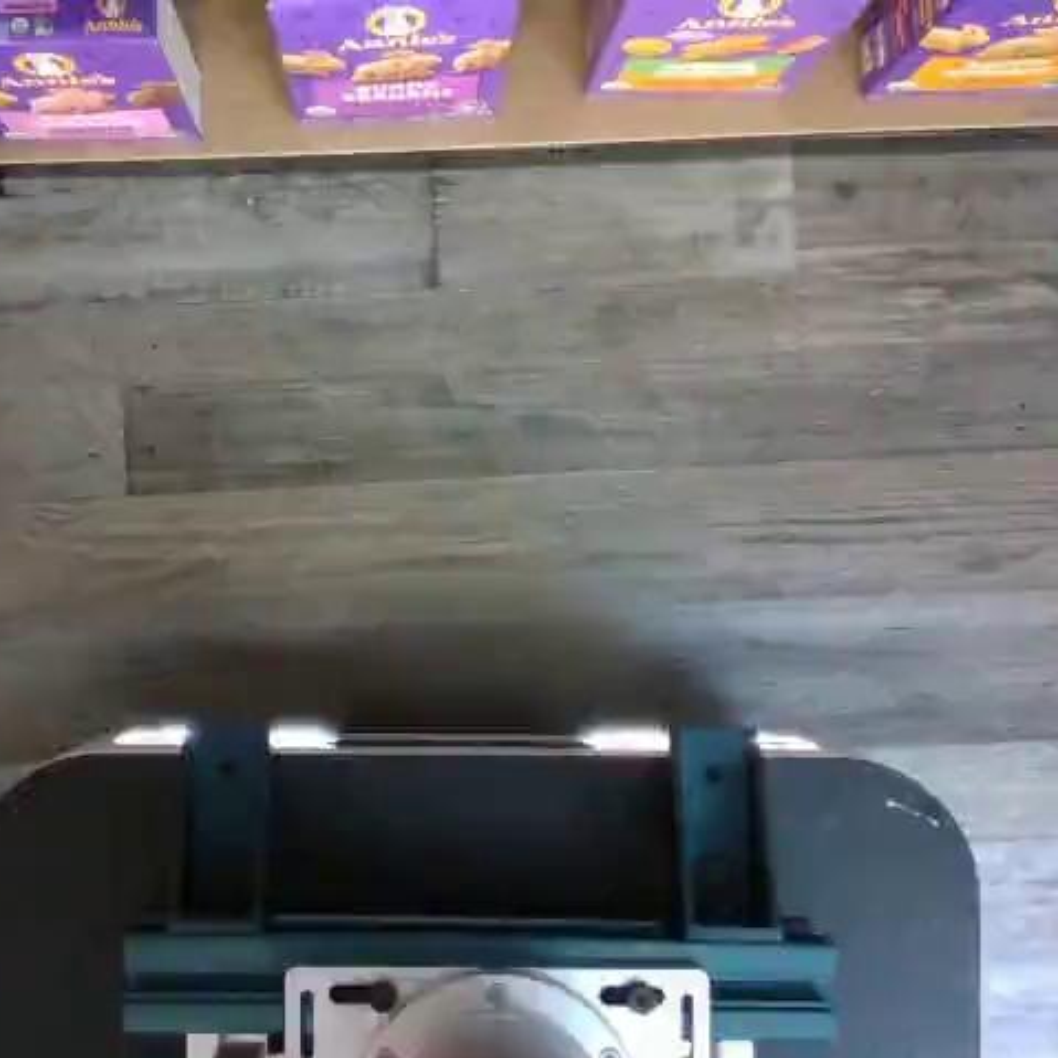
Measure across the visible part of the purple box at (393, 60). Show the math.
Physical size ≈ 13.6 cm
Edges: (281, 60), (504, 60)
Size in the image = 504 − 281 = 223 px
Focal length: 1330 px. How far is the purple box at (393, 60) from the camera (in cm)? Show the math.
Depth = focal length × physical size / size in the image = 1330 × 13.6 / 223 = 81.1 cm
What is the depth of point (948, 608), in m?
0.979
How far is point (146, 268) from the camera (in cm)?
99.8
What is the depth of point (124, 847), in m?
0.646
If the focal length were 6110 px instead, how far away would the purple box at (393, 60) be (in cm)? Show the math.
Depth = focal length × physical size / size in the image = 6110 × 13.6 / 223 = 372.6 cm
